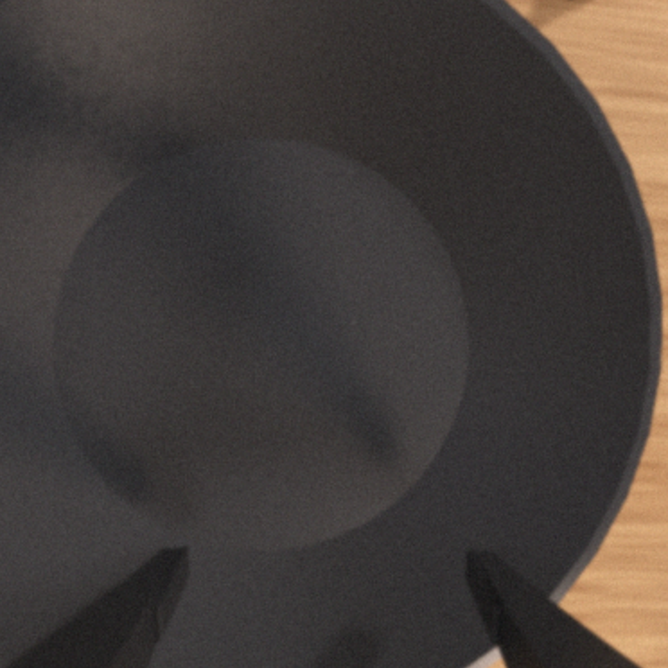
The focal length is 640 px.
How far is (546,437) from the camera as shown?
15.8cm

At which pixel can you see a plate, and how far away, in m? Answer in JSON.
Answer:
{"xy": [241, 315], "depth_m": 0.155}

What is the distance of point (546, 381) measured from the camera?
0.521 ft

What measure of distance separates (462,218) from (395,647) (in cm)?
10.6

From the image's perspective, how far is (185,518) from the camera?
0.512 ft

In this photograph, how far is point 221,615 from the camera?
0.501ft

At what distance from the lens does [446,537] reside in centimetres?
16.0

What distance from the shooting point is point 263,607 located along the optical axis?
15.5 centimetres

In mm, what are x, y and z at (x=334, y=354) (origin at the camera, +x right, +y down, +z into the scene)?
(0, 5, 159)

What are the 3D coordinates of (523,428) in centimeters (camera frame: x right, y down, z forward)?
(4.7, 2.4, 16.0)

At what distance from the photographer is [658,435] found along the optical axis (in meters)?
0.18

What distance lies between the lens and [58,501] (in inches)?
5.78
